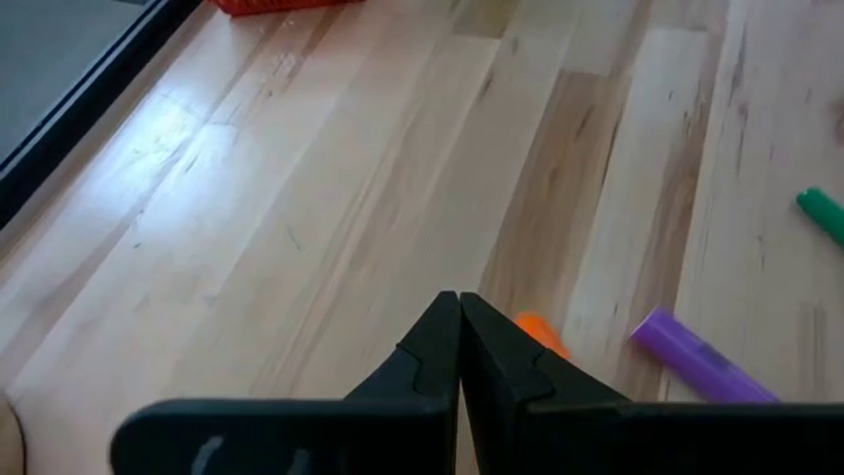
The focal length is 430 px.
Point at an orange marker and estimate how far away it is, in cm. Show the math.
Position in the image: (532, 317)
Endpoints: (519, 312), (569, 353)
Size in the image = √((569 - 519)² + (353 - 312)²) = 65 px
Real size ≈ 2.8 cm
Depth = focal length · real size / size in the image = 430 · 2.8 / 65 = 18.5 cm
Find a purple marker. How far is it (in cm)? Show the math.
Position in the image: (719, 380)
Endpoints: (690, 384), (717, 351)
Size in the image = √((717 - 690)² + (384 - 351)²) = 43 px
Real size ≈ 1.8 cm
Depth = focal length · real size / size in the image = 430 · 1.8 / 43 = 18.0 cm
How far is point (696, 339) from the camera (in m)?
0.178
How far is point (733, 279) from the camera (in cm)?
19.5
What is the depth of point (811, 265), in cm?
19.2
